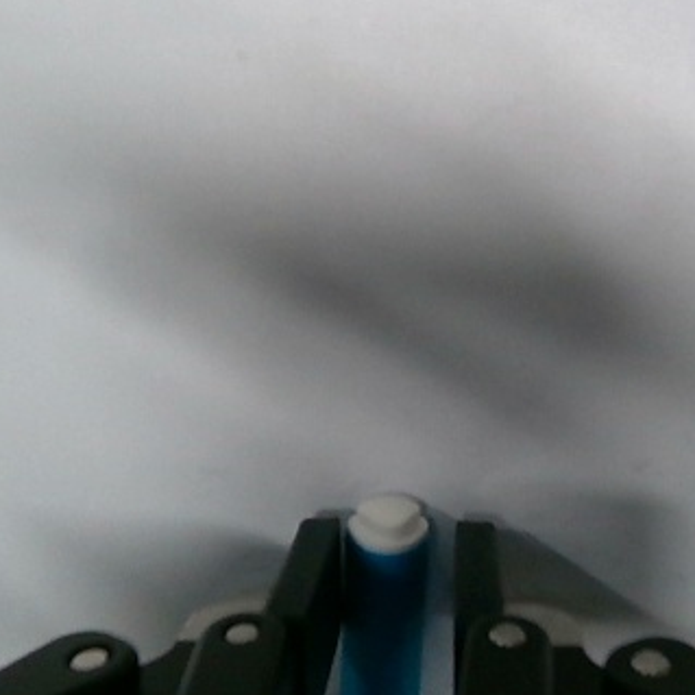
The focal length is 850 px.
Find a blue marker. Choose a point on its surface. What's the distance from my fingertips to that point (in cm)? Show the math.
Where the fingertips would meet: pixel (402, 576), depth: about 16.4 cm
Blue marker: pixel (380, 613), depth: about 15.2 cm
Ahead = object depth - fingertip depth = 15.2 - 16.4 = -1.2 cm
Right of the fingertips: about -0.3 cm
Down from the fingertips: about 0.2 cm
Total distance = sqrt(ahead^2 + right^2 + down^2) = sqrt((-1.2)^2 + (-0.3)^2 + 0.2^2) = 1.3 cm
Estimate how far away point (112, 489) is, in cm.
16.6
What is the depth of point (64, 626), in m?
0.17
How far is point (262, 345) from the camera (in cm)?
16.0
